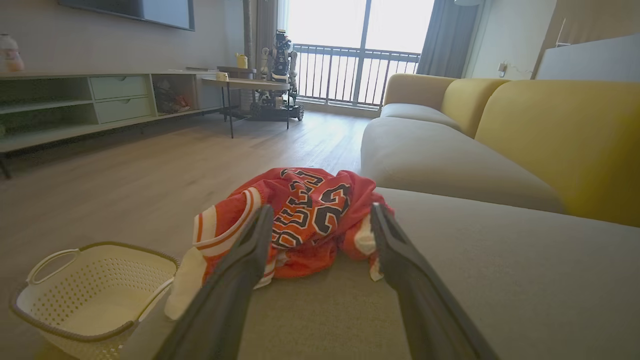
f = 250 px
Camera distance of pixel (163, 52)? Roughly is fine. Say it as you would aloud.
two hundred twenty-seven centimetres
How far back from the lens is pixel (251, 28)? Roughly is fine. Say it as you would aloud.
three hundred twenty-five centimetres
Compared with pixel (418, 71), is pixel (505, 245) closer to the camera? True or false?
true
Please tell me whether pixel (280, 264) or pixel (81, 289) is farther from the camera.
pixel (81, 289)
